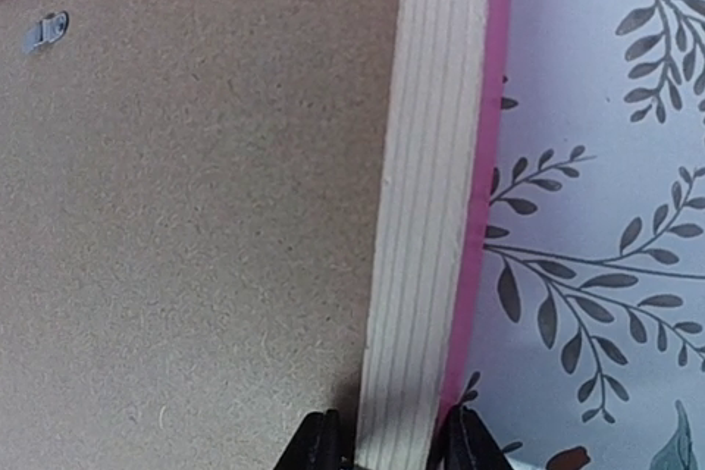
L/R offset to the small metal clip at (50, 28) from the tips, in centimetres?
left: 10.5 cm

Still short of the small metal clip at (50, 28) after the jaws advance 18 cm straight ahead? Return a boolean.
false

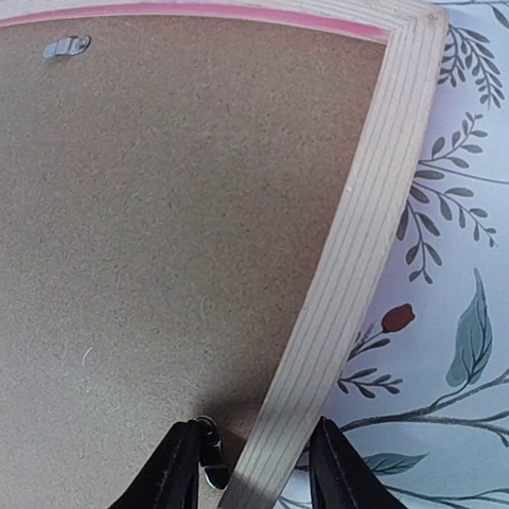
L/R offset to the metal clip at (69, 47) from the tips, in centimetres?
left: 7.9 cm

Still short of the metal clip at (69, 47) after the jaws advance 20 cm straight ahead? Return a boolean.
false

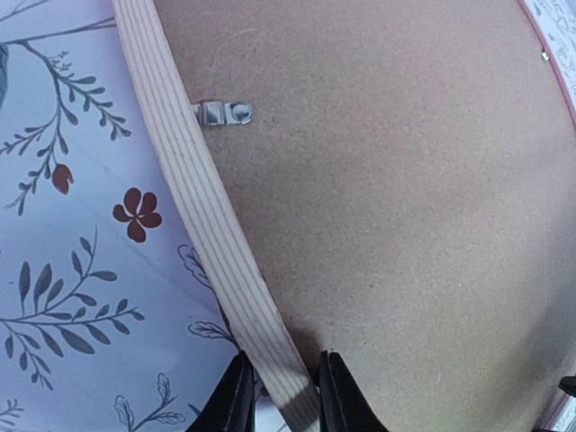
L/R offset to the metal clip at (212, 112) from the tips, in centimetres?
left: 2.5 cm

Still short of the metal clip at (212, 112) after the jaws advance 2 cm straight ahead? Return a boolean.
true

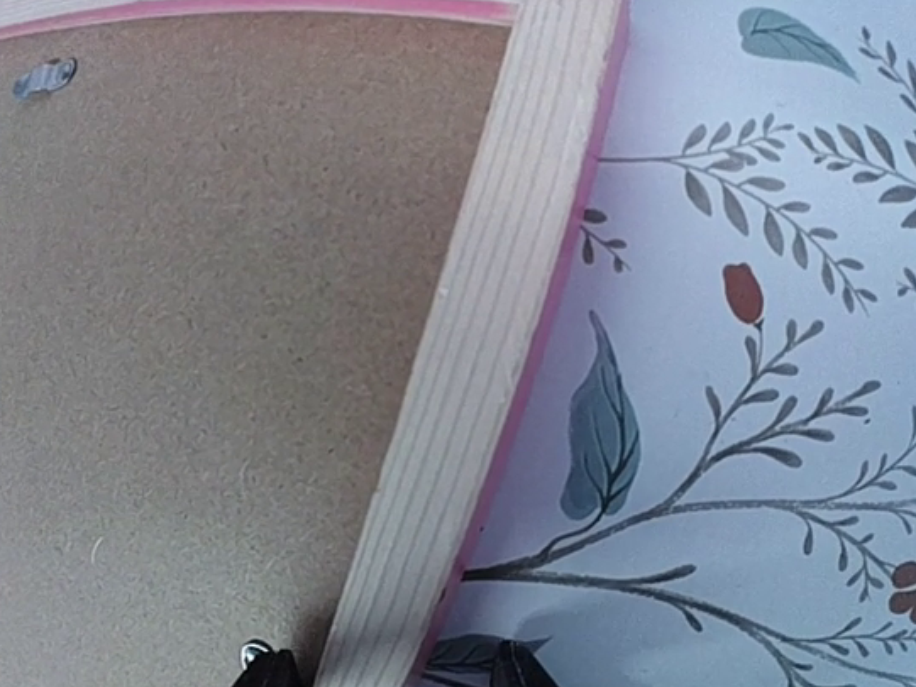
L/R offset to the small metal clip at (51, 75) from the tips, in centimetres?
left: 9.4 cm

